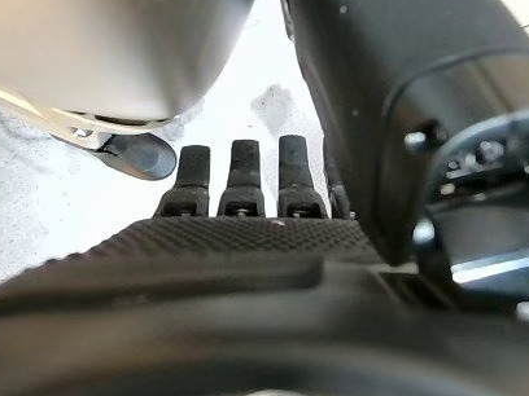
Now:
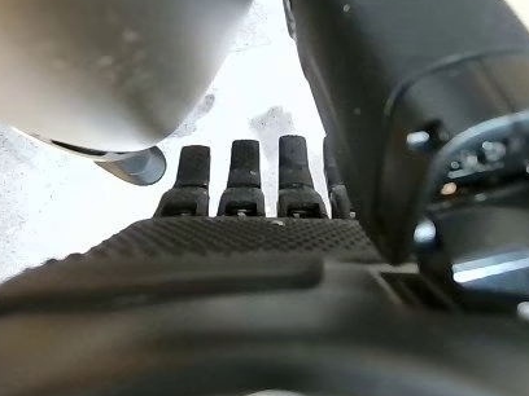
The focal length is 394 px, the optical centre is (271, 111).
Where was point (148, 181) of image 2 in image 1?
[160, 176]
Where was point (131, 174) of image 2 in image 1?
[144, 171]
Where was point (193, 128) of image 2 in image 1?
[197, 118]
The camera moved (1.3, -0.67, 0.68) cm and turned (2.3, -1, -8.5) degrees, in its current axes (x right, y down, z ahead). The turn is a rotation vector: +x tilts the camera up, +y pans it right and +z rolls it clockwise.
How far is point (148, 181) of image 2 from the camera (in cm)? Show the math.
Same point in image 1: (160, 176)
Lens distortion: small
Corrected for the turn = (160, 176) rotated by (-2.3, 1, 8.5) degrees = (157, 175)
Disparity in x = 157 - 148 = 9 px, too small to triangulate
Depth ≈ 55.1 cm
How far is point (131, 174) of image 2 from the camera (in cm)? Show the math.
Same point in image 1: (144, 171)
Lens distortion: small
Corrected for the turn = (144, 171) rotated by (-2.3, 1, 8.5) degrees = (142, 168)
Disparity in x = 142 - 131 = 11 px
Pixels from centre = 142 - 271 = -129 px
Depth = (focal length · move right - pixels from centre · move ahead) / disparity = (394 · 1.3 - (-129) · 0.68) / 11 = (512.2 - (-87.72)) / 11 = 599.92 / 11 = 54.5 cm
